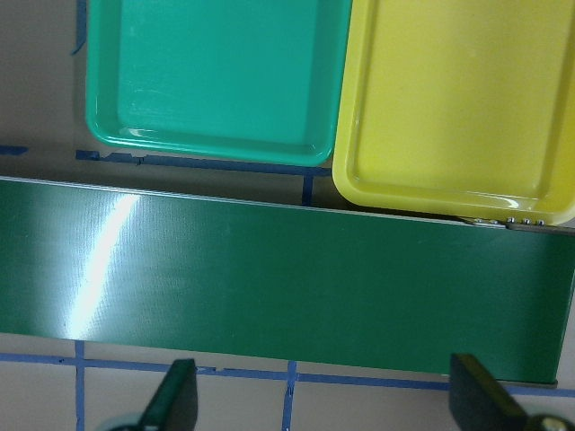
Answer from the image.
the depth at point <95, 376>?
a: 243 mm b: 484 mm c: 122 mm
Answer: b: 484 mm
Compute the depth of point <525, 141> in camera coordinates.
a: 44 mm b: 205 mm c: 440 mm d: 95 mm
Answer: c: 440 mm
how far away is point <537, 240> from the camera in this shot
a: 178 mm b: 385 mm
Answer: b: 385 mm
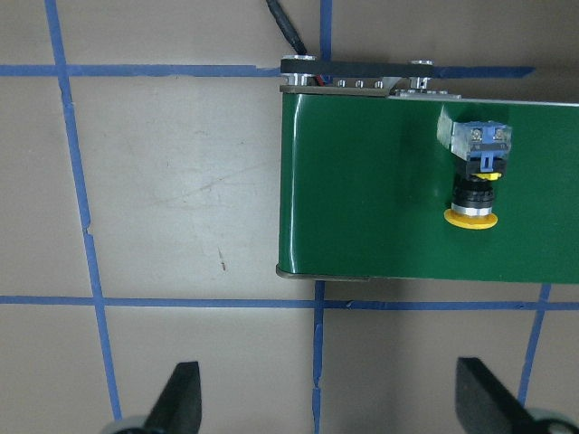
the depth at point <528, 33>?
a: 245 mm b: 365 mm c: 165 mm d: 111 mm
Answer: b: 365 mm
Compute the depth of point <398, 252> in camera coordinates.
a: 177 mm b: 353 mm
Answer: b: 353 mm
how far away is point <240, 278> from the camera in this shot
a: 47 mm b: 100 mm c: 211 mm d: 447 mm
Answer: d: 447 mm
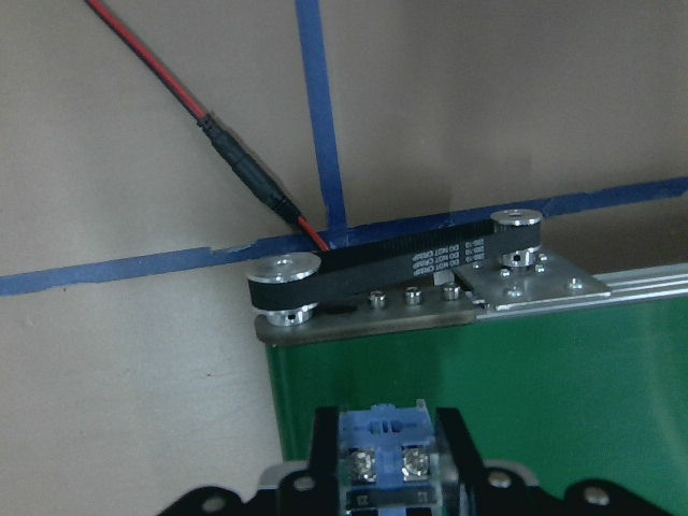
the depth at point <275, 258>?
a: 118 mm b: 310 mm c: 191 mm
Answer: c: 191 mm
Compute the depth of point <199, 340> in camera coordinates.
a: 257 mm b: 57 mm c: 121 mm d: 544 mm
Answer: a: 257 mm
how far away is point <242, 342> from the camera in this shot
a: 170 mm b: 260 mm
Answer: b: 260 mm
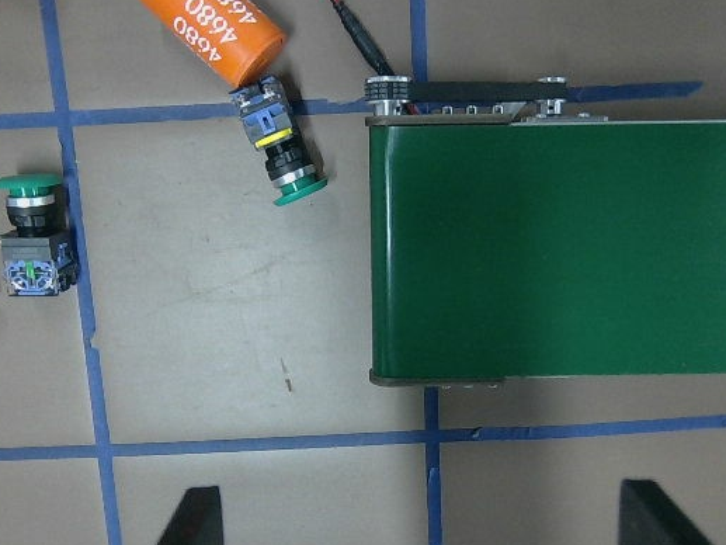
the depth at point <556, 461>?
a: 483 mm b: 3037 mm c: 1645 mm d: 892 mm
Answer: a: 483 mm
Compute the depth of point <120, 162> in camera coordinates.
a: 302 mm b: 206 mm c: 646 mm d: 442 mm
Answer: d: 442 mm
how far away is point <707, 318> from the camera in this shot
a: 386 mm b: 2977 mm c: 1506 mm d: 762 mm
Answer: a: 386 mm
